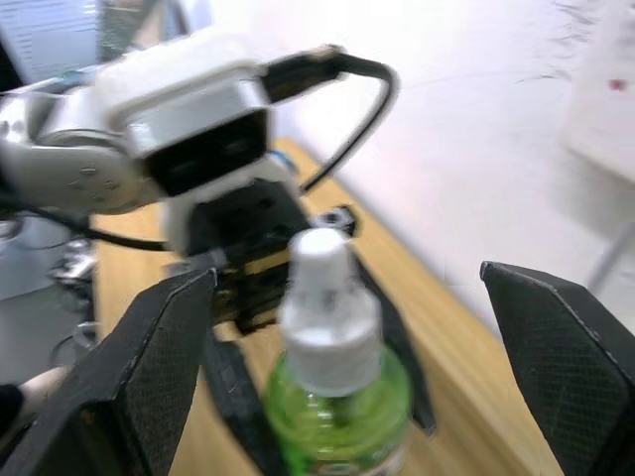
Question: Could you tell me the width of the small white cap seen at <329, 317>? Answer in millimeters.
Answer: Approximately 28mm.

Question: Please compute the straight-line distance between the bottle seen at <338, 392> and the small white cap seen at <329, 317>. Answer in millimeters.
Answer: roughly 25mm

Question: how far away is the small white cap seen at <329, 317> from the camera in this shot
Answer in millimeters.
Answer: Estimated at 103mm.

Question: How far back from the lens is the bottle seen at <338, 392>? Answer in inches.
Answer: I'd say 4.4in.

